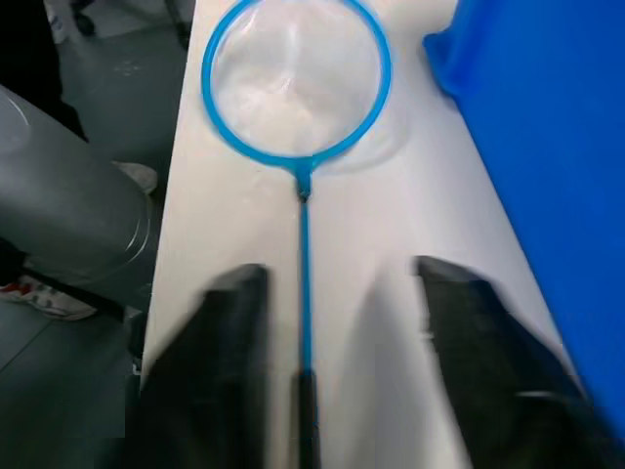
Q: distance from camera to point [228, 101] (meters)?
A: 0.160 meters.
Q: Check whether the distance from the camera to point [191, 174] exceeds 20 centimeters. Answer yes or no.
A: No.
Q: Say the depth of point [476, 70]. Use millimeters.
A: 159 millimeters.
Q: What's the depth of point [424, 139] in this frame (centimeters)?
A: 16.9 centimeters.
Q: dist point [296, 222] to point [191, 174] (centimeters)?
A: 5.0 centimeters.
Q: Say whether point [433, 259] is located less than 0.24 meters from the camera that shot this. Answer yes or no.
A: Yes.
